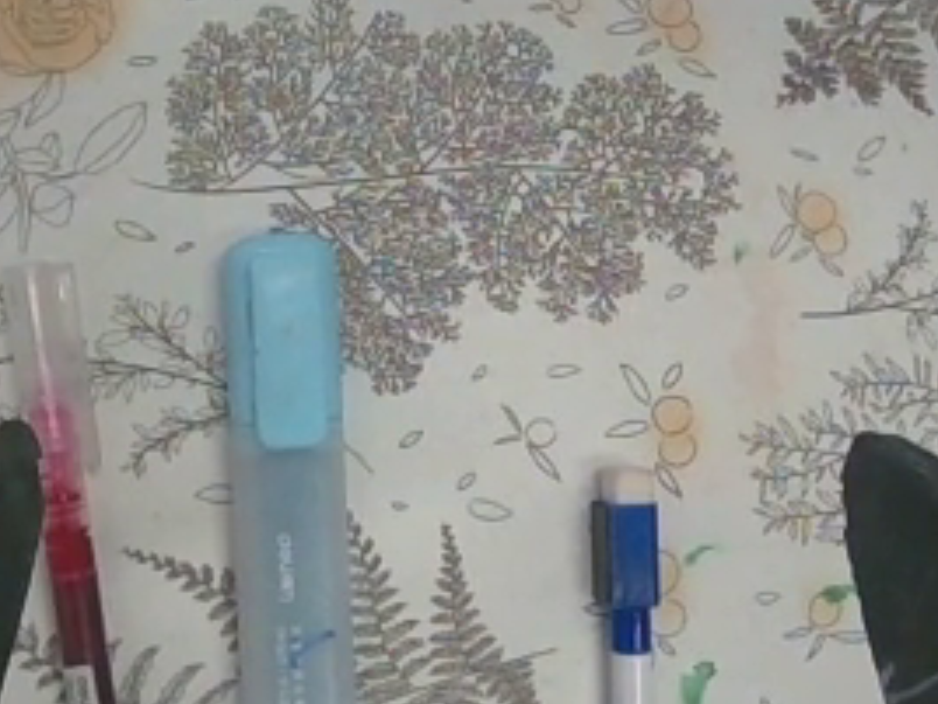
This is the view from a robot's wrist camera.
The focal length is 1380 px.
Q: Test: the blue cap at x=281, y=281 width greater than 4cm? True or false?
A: False
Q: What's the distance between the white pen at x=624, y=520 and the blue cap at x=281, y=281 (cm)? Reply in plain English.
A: I get 9cm.
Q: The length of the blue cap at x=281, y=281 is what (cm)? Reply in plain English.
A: I'd put the blue cap at x=281, y=281 at 4cm.
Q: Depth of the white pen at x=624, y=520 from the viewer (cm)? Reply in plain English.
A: Around 30cm.
